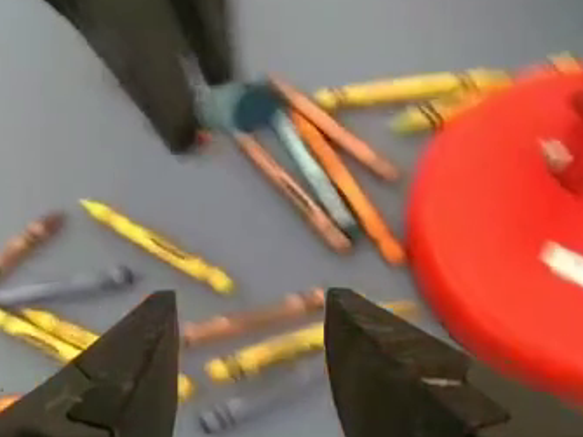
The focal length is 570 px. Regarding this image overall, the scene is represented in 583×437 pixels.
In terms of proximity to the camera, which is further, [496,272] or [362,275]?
[362,275]

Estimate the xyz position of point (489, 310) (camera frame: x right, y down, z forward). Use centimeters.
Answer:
(7.2, 3.4, 22.5)

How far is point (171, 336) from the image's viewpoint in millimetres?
90

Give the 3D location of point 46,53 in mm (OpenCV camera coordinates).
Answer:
(-153, -104, 337)

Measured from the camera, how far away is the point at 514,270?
231mm

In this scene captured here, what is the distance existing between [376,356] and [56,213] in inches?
9.42

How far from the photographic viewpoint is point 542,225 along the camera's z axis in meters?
0.238

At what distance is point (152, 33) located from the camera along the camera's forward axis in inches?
4.52

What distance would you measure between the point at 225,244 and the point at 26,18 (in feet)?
0.714

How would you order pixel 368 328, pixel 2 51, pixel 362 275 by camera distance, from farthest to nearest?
pixel 2 51 > pixel 362 275 > pixel 368 328

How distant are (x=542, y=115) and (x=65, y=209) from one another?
0.748 feet

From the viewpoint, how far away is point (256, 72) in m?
0.315

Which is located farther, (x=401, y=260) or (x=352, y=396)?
(x=401, y=260)

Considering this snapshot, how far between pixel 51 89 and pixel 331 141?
0.170 metres

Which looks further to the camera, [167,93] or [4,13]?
[4,13]

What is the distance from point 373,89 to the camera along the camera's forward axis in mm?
297

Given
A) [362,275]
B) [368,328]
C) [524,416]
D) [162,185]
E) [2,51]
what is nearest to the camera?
[524,416]

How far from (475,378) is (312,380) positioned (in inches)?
6.87

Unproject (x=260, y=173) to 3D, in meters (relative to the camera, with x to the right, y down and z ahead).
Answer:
(-0.017, -0.023, 0.287)

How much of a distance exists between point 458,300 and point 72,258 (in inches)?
7.03

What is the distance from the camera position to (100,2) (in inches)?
4.28

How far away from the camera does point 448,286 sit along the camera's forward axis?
0.766 ft

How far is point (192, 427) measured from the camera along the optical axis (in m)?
0.235
